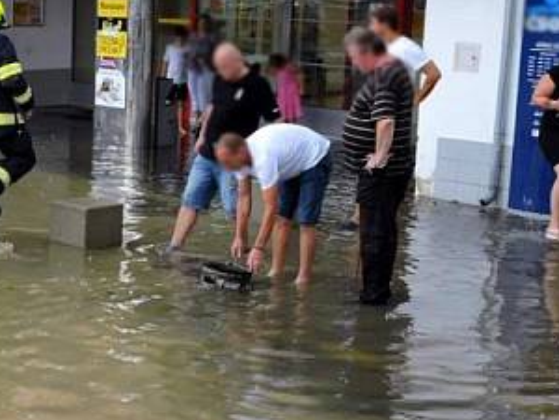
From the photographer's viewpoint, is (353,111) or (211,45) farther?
(211,45)

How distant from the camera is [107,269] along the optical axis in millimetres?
7533

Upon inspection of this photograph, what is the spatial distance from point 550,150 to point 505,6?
1882 millimetres

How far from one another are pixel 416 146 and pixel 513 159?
4.49 ft

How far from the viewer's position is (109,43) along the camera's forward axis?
44.7ft

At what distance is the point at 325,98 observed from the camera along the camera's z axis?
14.6m

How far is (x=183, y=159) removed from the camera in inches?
511

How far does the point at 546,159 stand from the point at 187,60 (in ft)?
19.7

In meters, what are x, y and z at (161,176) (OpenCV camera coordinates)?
(-1.23, -0.35, 11.77)

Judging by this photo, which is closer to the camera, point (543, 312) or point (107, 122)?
point (543, 312)

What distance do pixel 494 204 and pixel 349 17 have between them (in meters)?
4.56

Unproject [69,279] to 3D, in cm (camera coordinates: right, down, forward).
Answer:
(-133, 44, 723)

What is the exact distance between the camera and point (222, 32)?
50.5 ft

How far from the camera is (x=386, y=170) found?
6653 millimetres

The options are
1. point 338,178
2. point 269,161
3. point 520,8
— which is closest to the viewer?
point 269,161

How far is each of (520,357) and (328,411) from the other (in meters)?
1.41

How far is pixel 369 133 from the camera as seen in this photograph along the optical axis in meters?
6.82

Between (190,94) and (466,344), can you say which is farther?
(190,94)

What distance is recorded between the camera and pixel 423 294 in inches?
286

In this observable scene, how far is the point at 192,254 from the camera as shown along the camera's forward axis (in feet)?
26.5

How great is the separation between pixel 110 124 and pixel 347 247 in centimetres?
589

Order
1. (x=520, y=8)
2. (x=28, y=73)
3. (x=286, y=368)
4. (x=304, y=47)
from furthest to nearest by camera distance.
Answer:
(x=28, y=73) > (x=304, y=47) > (x=520, y=8) > (x=286, y=368)

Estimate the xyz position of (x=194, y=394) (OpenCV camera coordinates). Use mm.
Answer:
(-386, 835, 5218)
